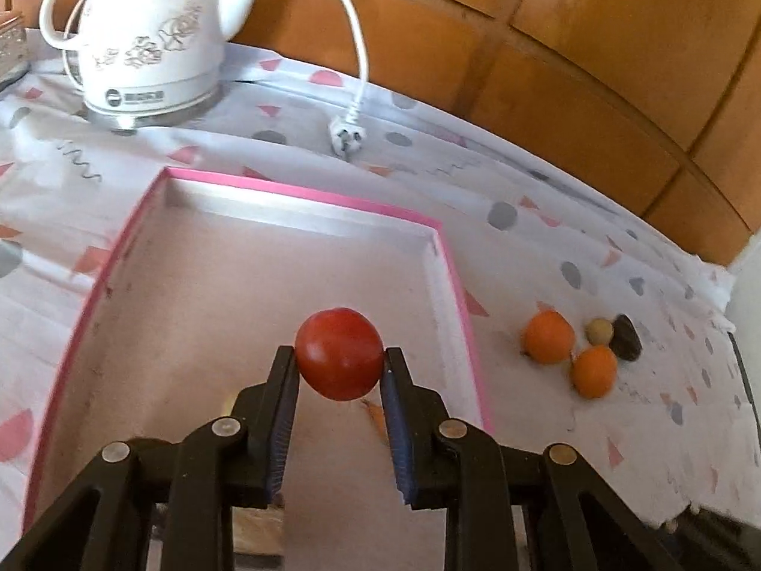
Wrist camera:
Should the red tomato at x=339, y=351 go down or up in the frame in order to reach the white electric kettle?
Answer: up
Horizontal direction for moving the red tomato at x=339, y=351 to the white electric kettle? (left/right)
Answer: left
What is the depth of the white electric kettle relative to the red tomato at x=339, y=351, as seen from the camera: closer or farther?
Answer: farther
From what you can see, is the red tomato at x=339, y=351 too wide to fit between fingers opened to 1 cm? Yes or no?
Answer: yes
